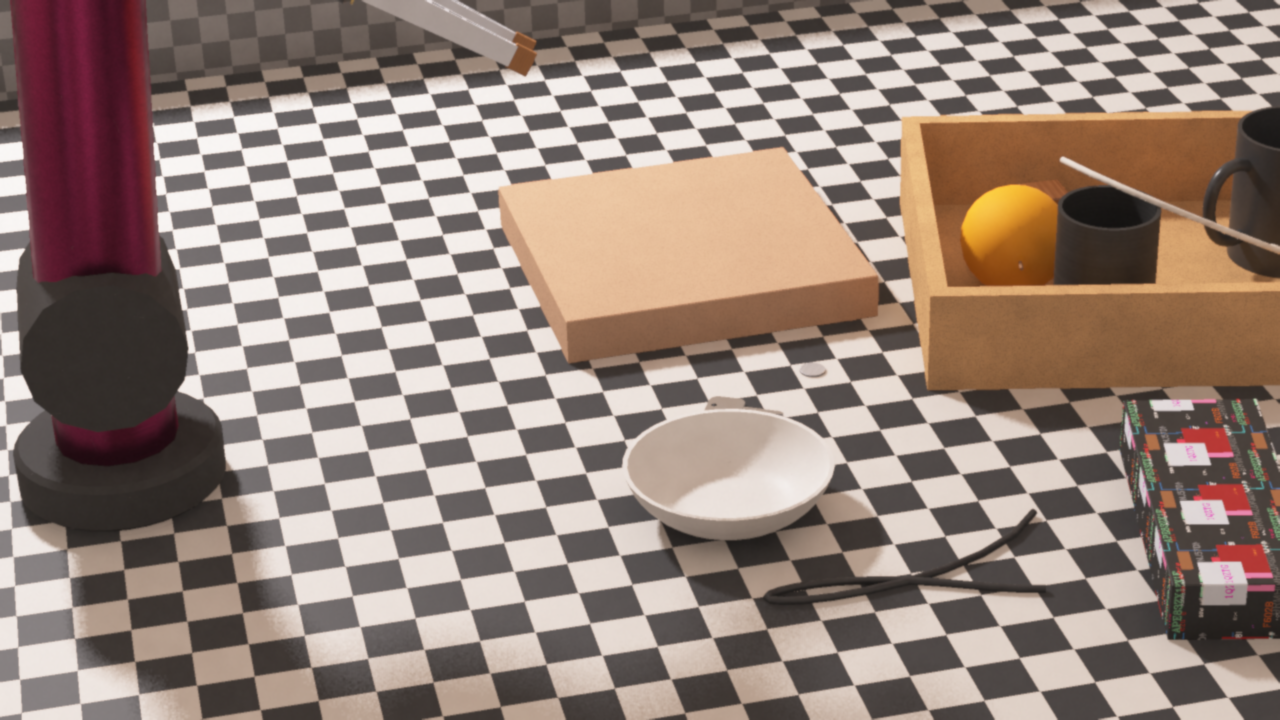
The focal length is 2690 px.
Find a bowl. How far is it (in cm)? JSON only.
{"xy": [728, 472], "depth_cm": 179.2}
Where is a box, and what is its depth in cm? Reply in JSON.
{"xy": [684, 254], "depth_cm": 200.6}
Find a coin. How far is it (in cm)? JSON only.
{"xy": [812, 370], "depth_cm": 191.5}
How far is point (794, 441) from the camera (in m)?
1.784
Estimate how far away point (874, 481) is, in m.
1.788
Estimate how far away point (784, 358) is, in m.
1.935
